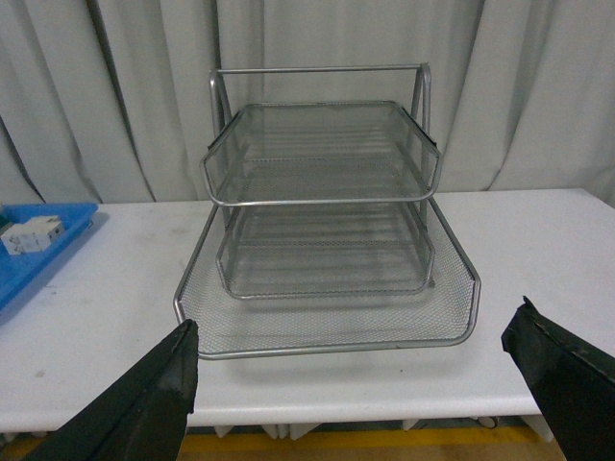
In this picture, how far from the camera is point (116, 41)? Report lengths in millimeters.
587 millimeters.
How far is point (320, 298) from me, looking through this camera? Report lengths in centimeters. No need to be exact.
51 centimeters.
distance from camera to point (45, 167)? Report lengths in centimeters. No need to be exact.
72 centimeters.
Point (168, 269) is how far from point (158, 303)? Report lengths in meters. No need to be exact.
0.08 meters.
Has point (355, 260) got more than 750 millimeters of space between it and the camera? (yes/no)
No.
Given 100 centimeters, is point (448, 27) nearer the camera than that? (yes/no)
Yes.
